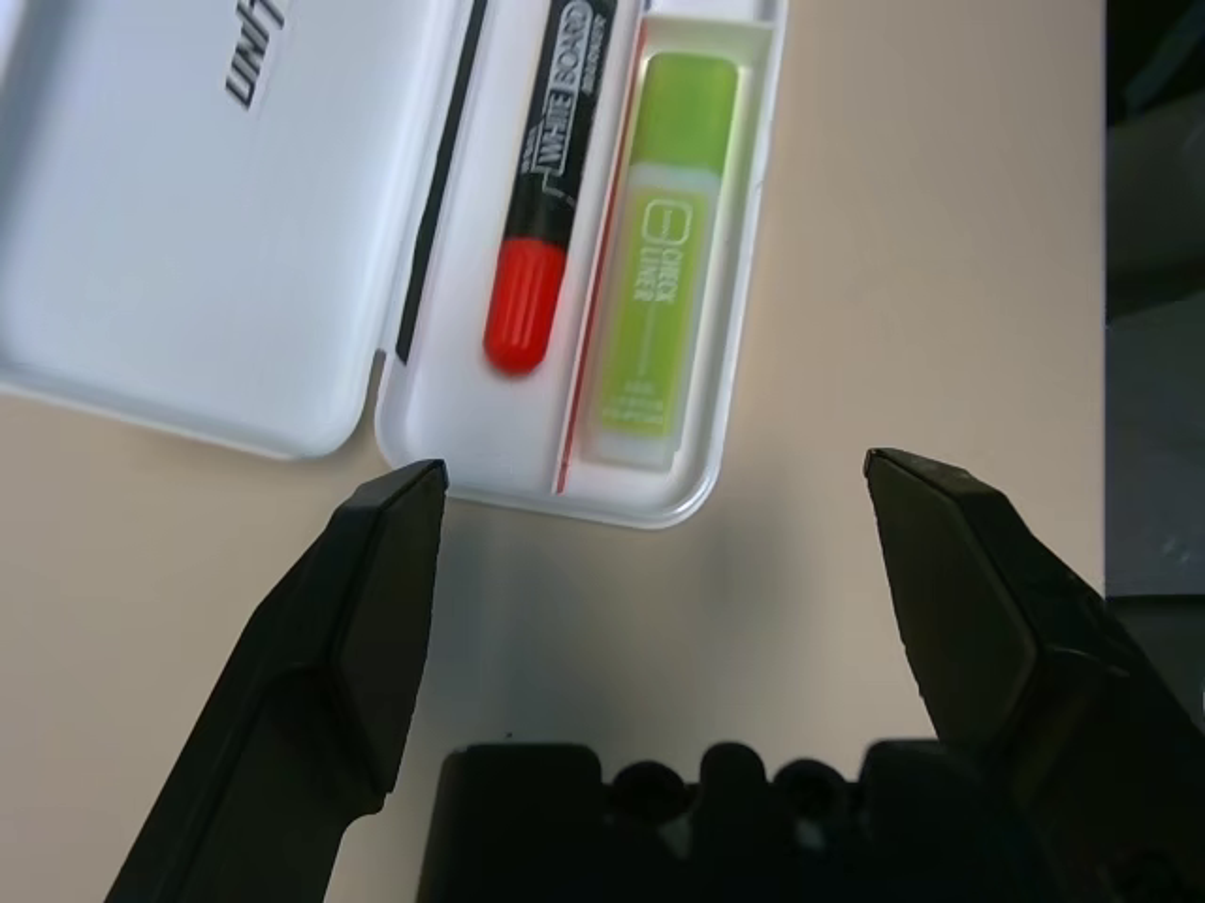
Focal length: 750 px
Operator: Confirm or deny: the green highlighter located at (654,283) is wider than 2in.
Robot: no
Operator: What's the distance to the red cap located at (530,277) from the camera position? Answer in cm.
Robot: Approximately 18.8cm.
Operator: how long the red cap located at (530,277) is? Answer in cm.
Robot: That's around 3.4cm.
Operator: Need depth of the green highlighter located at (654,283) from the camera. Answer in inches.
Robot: The depth is 7.6in.
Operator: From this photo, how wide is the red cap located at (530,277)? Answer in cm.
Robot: My estimate is 1.6cm.
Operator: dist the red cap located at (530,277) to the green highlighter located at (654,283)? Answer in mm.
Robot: Somewhere around 32mm.
